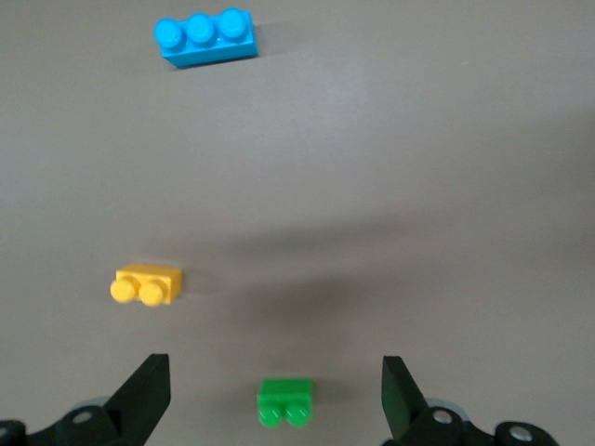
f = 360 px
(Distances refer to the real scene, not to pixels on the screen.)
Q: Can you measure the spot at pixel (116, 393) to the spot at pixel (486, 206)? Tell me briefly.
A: Somewhere around 416 mm.
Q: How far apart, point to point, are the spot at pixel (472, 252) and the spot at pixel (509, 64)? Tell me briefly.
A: Around 212 mm, point to point.
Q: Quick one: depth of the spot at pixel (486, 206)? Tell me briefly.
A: Depth: 418 mm.
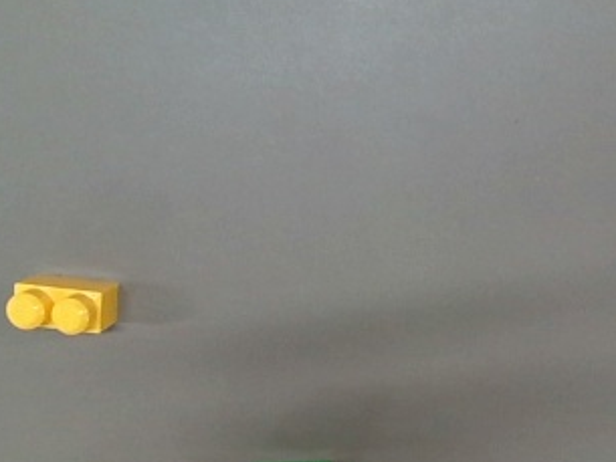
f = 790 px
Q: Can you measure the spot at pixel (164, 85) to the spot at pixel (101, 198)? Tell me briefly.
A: Somewhere around 97 mm.
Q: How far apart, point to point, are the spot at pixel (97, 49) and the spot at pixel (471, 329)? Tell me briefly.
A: Around 344 mm, point to point.
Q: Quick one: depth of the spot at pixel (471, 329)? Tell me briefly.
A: Depth: 588 mm.
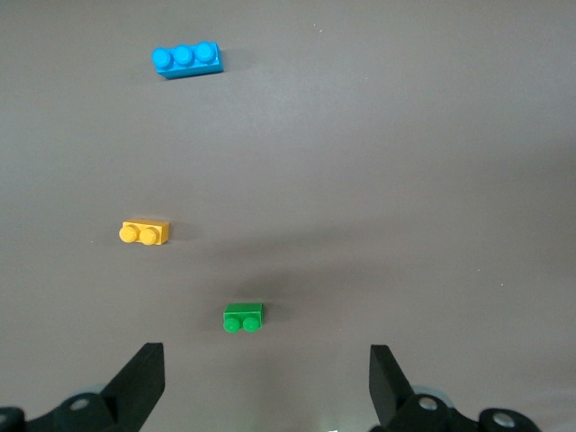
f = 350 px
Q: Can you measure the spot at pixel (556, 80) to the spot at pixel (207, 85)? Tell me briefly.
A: Somewhere around 559 mm.
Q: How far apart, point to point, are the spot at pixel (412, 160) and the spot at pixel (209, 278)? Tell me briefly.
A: Around 401 mm, point to point.
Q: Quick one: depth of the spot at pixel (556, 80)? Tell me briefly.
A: Depth: 555 mm.
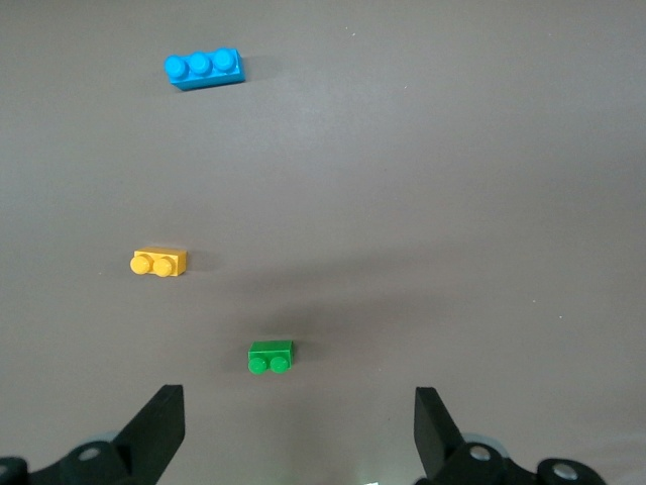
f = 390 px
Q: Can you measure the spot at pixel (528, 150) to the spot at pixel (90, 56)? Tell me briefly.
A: Somewhere around 639 mm.
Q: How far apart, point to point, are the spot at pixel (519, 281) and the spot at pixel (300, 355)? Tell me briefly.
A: Around 363 mm, point to point.
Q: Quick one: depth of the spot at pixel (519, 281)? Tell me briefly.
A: Depth: 606 mm.
